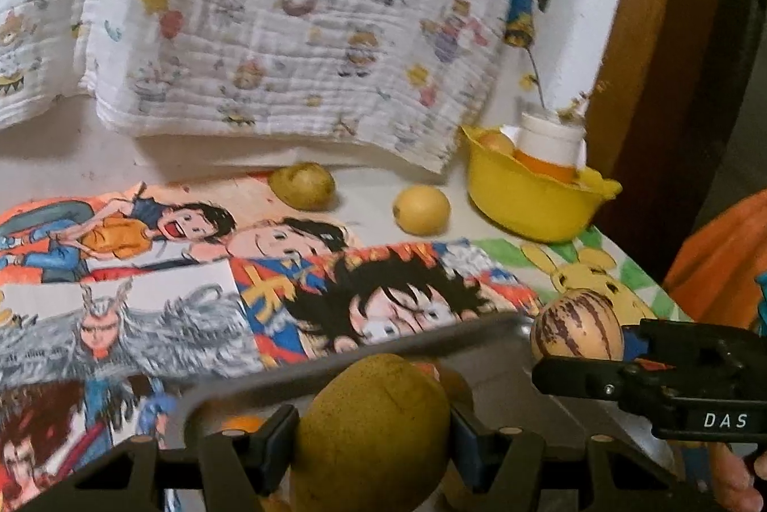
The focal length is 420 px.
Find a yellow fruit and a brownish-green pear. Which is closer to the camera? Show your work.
Yellow fruit: at (422, 208), depth ≈ 42.7 cm
Brownish-green pear: at (368, 440), depth ≈ 12.4 cm
Depths: 12.4 < 42.7
Closer to the camera: brownish-green pear
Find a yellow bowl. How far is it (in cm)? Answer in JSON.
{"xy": [532, 202], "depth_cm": 44.9}
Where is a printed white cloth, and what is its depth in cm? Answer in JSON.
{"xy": [283, 31], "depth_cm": 33.9}
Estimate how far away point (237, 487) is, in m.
0.077
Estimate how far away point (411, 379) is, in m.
0.140
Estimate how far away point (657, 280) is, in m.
0.685
